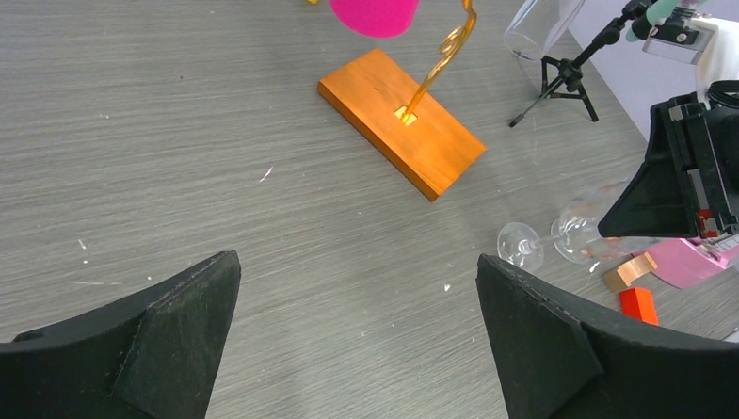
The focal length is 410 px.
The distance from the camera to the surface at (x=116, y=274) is 36.2 centimetres.
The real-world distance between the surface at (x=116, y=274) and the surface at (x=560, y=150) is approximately 61.8 centimetres.
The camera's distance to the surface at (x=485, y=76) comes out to 66.2 centimetres.
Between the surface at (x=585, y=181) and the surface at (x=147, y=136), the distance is 60.3 centimetres.
